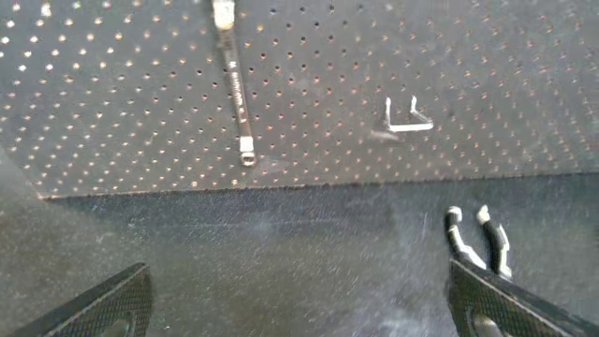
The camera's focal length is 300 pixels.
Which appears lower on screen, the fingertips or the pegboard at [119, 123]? The fingertips are lower in the photo.
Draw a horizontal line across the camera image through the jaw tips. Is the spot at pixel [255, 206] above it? Yes.
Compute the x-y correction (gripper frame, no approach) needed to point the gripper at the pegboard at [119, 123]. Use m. The gripper should go 0.205 meters to the left and 0.027 meters down.
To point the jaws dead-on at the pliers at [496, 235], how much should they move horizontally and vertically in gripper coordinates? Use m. Aligning the claw with the pliers at [496, 235] in the gripper's frame takes 0.213 meters to the right and 0.141 meters down.
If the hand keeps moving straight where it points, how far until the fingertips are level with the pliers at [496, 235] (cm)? 21.0 centimeters in the pointing direction.
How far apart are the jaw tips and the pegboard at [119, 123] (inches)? Around 12.3 inches, I'd say.
